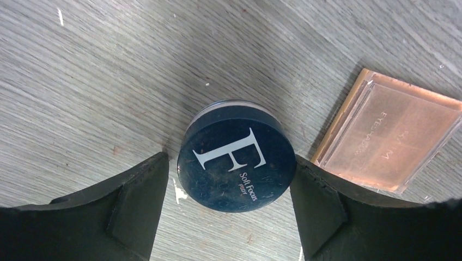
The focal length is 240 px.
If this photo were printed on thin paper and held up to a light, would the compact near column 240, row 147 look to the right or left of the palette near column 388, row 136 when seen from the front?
Left
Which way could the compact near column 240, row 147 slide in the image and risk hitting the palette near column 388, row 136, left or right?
Right
